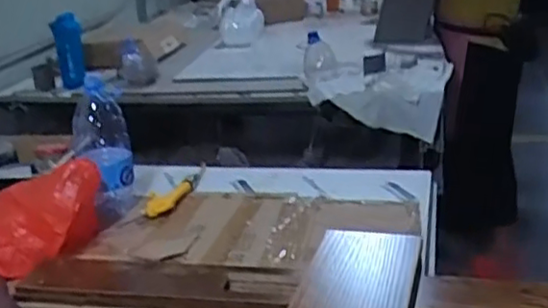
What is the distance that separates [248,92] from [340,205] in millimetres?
814

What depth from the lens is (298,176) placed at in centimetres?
129.3

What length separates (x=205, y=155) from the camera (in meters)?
2.222

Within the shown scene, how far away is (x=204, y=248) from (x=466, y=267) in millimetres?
1520

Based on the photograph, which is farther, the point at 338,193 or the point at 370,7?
the point at 370,7

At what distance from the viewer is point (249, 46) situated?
7.678ft

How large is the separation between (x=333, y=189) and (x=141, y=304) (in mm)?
459

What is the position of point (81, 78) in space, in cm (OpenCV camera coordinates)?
(-61.0, -23.9, 208.1)

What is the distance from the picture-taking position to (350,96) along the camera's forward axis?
1745mm

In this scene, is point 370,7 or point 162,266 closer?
point 162,266

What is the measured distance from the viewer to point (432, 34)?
2186 mm

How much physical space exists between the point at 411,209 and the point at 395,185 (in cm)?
6.2

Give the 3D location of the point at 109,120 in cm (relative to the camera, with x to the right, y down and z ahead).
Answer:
(-29.7, -6.0, 118.8)

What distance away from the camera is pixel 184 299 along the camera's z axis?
886 millimetres

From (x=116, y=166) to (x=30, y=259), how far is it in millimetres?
248

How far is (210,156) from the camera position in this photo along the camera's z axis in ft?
7.443

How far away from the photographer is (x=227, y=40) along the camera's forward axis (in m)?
2.312

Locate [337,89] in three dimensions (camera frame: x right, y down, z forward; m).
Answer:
(0.168, -0.171, 1.752)

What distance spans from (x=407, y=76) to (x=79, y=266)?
102.8cm

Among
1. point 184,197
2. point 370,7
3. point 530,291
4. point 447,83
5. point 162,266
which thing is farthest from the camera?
point 370,7

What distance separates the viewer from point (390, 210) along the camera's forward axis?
115.9 cm

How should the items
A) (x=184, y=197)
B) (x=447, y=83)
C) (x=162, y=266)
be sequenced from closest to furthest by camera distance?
(x=162, y=266)
(x=184, y=197)
(x=447, y=83)

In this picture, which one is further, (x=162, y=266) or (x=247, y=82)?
(x=247, y=82)
